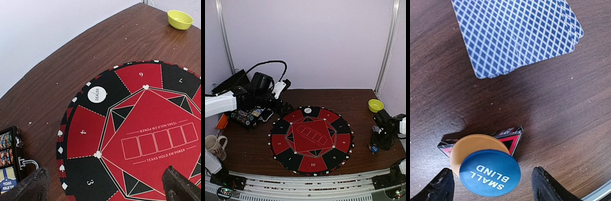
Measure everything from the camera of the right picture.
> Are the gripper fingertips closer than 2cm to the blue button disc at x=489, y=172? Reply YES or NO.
YES
